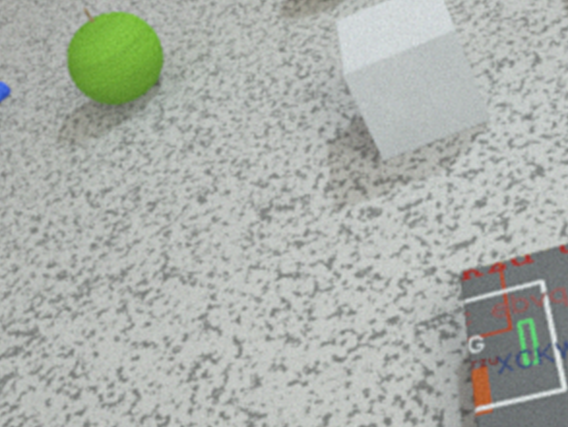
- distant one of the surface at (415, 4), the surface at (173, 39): the surface at (173, 39)
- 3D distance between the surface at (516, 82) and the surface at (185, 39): 0.288 metres
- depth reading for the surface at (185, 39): 0.647 metres
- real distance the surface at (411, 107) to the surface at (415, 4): 0.050 metres
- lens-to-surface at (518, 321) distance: 0.288 metres
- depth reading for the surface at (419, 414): 0.315 metres
